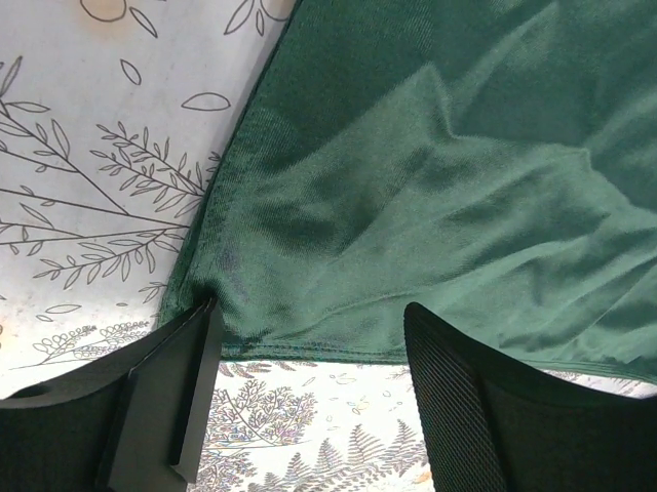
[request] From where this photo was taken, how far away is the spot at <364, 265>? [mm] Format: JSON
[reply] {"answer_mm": 166}
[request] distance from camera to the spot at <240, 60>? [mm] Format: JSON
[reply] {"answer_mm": 105}
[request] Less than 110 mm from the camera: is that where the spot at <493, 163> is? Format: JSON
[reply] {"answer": false}
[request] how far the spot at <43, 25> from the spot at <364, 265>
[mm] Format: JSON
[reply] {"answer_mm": 118}
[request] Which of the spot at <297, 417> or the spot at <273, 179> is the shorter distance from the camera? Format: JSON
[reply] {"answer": "spot at <273, 179>"}
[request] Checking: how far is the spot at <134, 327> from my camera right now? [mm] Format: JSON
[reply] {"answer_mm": 144}
